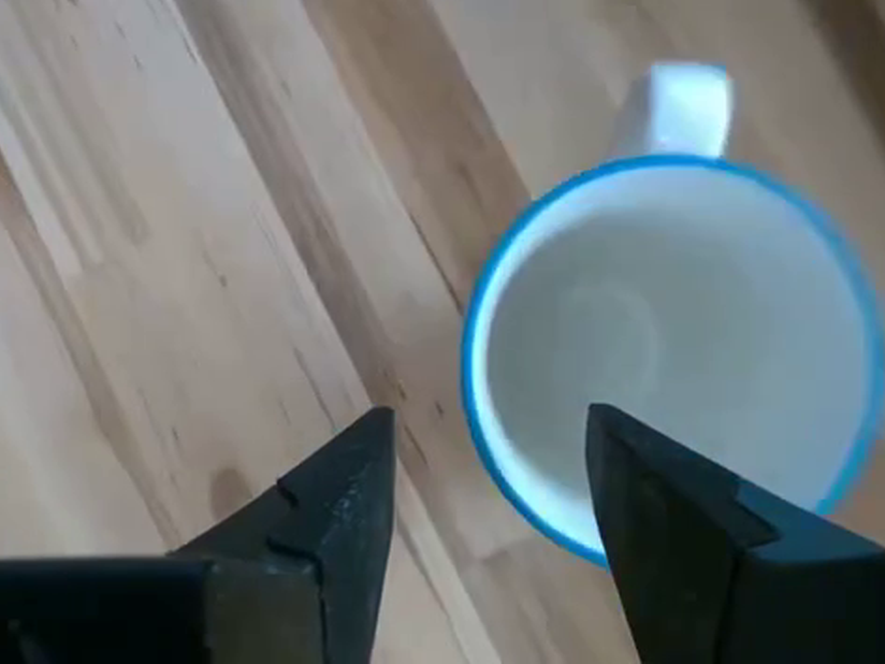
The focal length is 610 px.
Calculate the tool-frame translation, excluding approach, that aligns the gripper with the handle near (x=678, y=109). 45 millimeters right, 54 millimeters up
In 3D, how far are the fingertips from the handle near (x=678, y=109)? 87 millimeters
